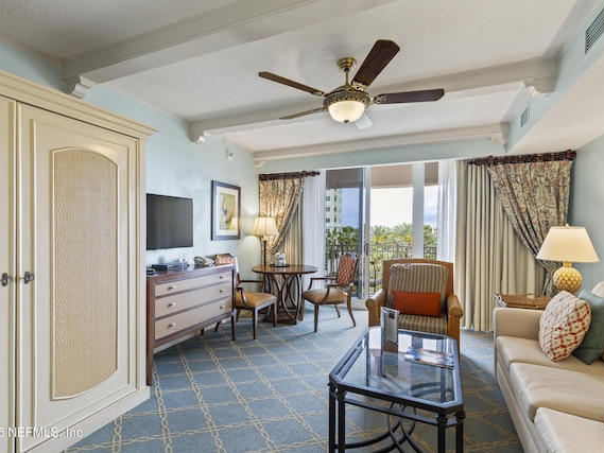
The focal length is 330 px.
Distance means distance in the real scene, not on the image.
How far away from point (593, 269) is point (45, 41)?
4.85 metres

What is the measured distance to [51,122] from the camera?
1807 millimetres

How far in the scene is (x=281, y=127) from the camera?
3942 mm

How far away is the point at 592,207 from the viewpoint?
10.1ft

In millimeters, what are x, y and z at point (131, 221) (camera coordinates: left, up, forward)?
(1204, 37, 2313)

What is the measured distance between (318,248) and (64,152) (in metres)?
3.73

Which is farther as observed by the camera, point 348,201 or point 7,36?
point 348,201

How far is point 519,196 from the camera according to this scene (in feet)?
12.2

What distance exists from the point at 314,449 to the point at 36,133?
232 centimetres

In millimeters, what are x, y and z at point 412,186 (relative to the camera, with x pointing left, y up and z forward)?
(-1590, 579, 4682)

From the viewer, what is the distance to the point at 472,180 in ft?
13.2

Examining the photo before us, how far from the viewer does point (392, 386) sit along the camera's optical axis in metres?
1.74

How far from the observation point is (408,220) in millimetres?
4756

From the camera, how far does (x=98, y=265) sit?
6.80ft

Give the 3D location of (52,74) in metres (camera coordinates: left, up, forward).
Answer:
(1.84, 1.12, 2.43)

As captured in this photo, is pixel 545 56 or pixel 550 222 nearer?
pixel 545 56

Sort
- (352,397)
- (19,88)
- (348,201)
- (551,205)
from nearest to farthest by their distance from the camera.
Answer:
(19,88) → (352,397) → (551,205) → (348,201)

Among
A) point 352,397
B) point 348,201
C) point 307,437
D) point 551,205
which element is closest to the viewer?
point 307,437

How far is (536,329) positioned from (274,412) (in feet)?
6.66

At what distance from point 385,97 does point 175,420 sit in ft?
8.48

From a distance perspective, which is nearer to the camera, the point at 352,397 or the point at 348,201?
the point at 352,397

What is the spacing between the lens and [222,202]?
4408 millimetres

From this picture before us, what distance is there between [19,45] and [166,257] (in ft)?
6.71
